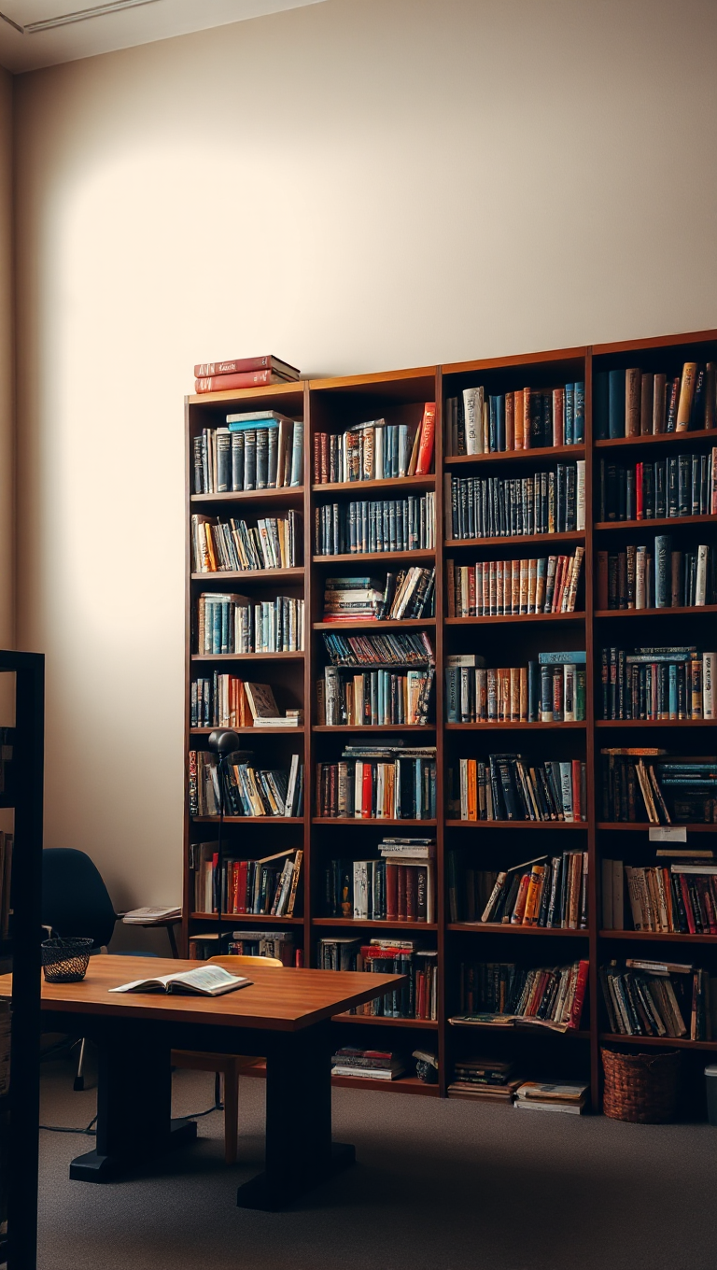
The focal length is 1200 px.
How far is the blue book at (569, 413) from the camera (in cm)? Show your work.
Opposite edges: (569, 383), (569, 444)
Actual size ≈ 23.3 cm
Size in pixels = 444 - 383 = 61 px
Distance from the camera = focal length × actual size / size in pixels = 1200 × 23.3 / 61 = 458.4 cm
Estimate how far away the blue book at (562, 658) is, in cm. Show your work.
Opposite edges: (538, 659), (586, 657)
Actual size ≈ 18.4 cm
Size in pixels = √((586 - 538)² + (659 - 657)²) = 48 px
Distance from the camera = focal length × actual size / size in pixels = 1200 × 18.4 / 48 = 460.0 cm
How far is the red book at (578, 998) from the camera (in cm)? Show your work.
Opposite edges: (585, 960), (573, 1028)
Actual size ≈ 25.6 cm
Size in pixels = √((585 - 573)² + (1028 - 960)²) = 69 px
Distance from the camera = focal length × actual size / size in pixels = 1200 × 25.6 / 69 = 445.2 cm
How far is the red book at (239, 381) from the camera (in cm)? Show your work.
Opposite edges: (195, 391), (295, 379)
Actual size ≈ 43.3 cm
Size in pixels = √((295 - 195)² + (391 - 379)²) = 101 px
Distance from the camera = focal length × actual size / size in pixels = 1200 × 43.3 / 101 = 514.5 cm
